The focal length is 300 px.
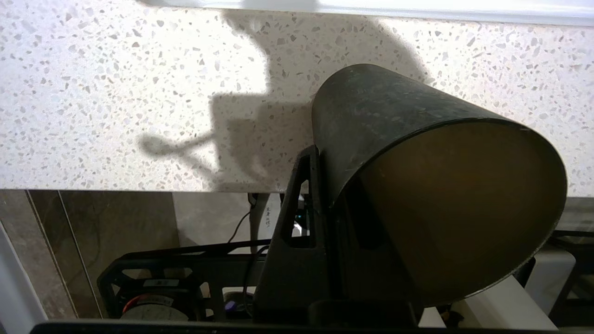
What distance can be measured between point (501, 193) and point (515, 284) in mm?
313

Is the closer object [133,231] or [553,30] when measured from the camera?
[553,30]

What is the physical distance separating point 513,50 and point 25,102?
0.323m

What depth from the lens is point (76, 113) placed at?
0.204 metres

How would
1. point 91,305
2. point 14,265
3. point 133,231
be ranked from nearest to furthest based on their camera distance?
point 14,265 < point 91,305 < point 133,231

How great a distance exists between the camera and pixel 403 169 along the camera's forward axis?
172 mm

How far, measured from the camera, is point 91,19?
18.0cm

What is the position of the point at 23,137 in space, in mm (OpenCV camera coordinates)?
(-192, -25, 211)

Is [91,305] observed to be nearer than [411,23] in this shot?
No

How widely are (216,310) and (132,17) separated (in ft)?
1.076

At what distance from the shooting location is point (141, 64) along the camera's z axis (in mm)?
192

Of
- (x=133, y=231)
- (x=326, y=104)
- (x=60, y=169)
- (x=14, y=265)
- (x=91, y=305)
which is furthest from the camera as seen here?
(x=133, y=231)

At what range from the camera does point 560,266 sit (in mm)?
373

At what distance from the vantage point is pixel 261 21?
7.21 inches

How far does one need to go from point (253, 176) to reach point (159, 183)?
7.2 cm

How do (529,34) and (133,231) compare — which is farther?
(133,231)

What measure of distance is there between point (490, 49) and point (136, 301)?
1.358 feet

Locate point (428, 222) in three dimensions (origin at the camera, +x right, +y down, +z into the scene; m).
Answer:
(0.068, 0.026, 0.155)

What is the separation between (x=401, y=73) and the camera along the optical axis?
0.653 ft

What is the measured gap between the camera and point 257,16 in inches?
7.17

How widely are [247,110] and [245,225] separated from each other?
1164 millimetres

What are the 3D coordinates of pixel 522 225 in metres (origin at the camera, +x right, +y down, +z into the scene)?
(0.093, 0.022, 0.124)

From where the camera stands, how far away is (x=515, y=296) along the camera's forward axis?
345 mm
